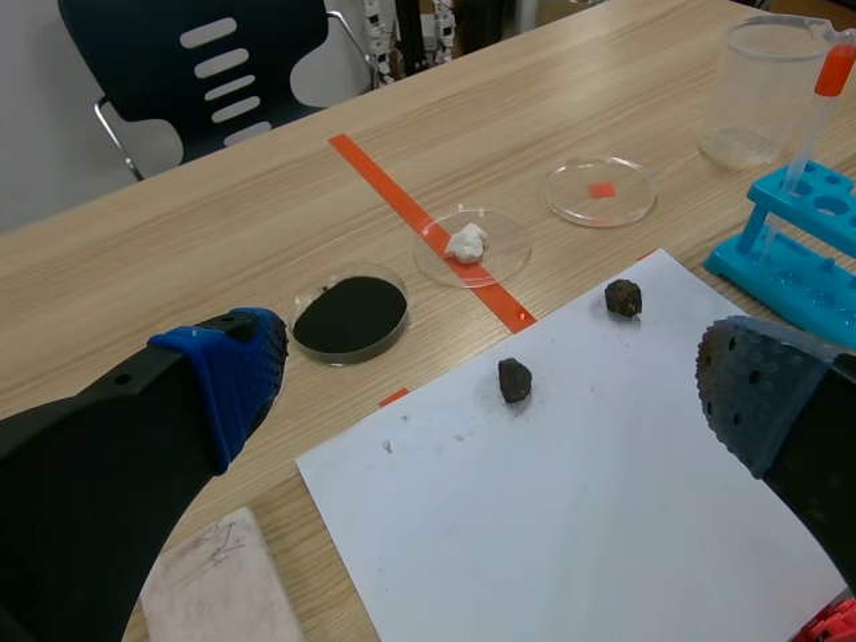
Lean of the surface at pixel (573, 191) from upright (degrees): 90
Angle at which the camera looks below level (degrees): 49
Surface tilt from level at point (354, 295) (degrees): 3
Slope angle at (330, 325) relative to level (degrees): 3
